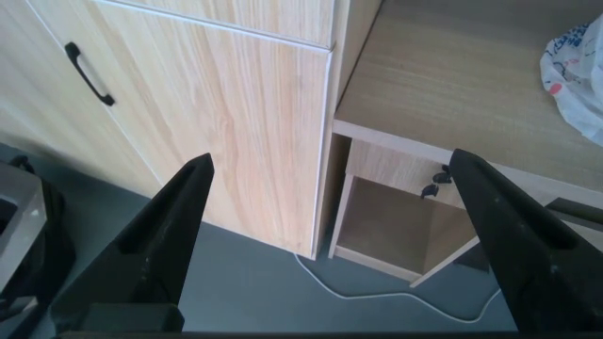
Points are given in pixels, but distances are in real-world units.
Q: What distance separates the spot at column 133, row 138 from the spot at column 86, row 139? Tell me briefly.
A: Somewhere around 21.3 centimetres.
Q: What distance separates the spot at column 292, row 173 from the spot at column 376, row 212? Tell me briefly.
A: Somewhere around 50.4 centimetres.
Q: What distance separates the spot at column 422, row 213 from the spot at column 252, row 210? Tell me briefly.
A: Somewhere around 54.7 centimetres.
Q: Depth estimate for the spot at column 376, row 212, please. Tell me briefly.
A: 96.5 centimetres from the camera.
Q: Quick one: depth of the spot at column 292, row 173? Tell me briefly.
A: About 54.0 centimetres.
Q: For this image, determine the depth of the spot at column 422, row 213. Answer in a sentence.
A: Its depth is about 97.1 centimetres.
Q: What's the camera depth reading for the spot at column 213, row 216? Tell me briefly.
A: About 88.9 centimetres from the camera.
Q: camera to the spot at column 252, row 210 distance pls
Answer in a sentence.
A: I'd say 74.9 centimetres.
